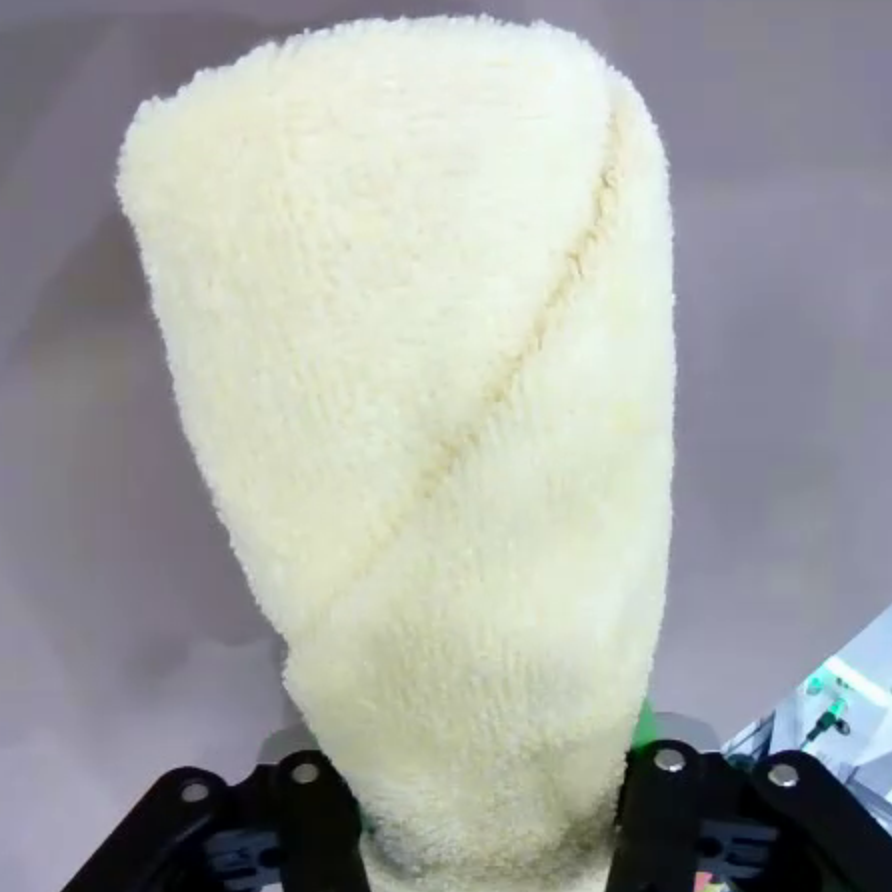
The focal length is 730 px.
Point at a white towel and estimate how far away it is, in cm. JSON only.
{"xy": [403, 225], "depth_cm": 6.4}
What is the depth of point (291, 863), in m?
0.084
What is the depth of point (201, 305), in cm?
7.0
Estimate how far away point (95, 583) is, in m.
0.131
